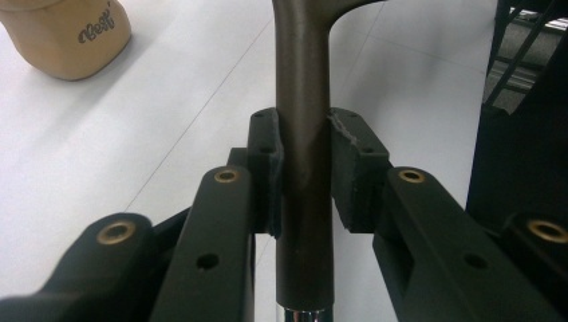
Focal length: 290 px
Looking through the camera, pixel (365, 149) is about 82 millimetres away.
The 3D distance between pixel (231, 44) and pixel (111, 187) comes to 155 millimetres.
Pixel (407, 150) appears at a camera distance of 213 millimetres.
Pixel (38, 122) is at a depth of 218 millimetres.
